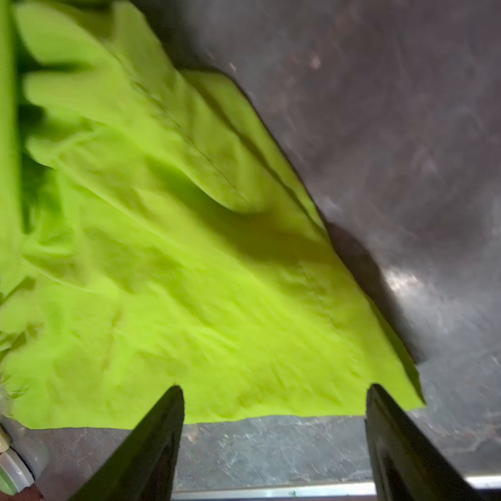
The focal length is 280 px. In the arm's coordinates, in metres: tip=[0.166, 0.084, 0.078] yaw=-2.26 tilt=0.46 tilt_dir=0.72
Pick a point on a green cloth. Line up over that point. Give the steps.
Green cloth: at (93, 173)
Spot straight below the gripper: (315, 314)
Offset right in the picture ≈ -0.125 m
Offset up in the picture ≈ 0.057 m
Picture right, in the arm's axes = (cos(yaw), sin(yaw)) = (cos(-2.26), sin(-2.26)) = (-0.636, -0.772)
Picture up, in the arm's axes = (-sin(yaw), cos(yaw)) = (0.772, -0.636)
Move = offset right × picture right + offset up × picture up = -0.125 × (-0.636, -0.772) + 0.057 × (0.772, -0.636) = (0.124, 0.060) m
Target = tip + move = (0.166, 0.084) + (0.124, 0.060) = (0.290, 0.144) m
Distance to move = √(0.124² + 0.060²) = 0.138 m
Lined up before the move (within 0.02 m)? 0.138 ≥ 0.02, so no
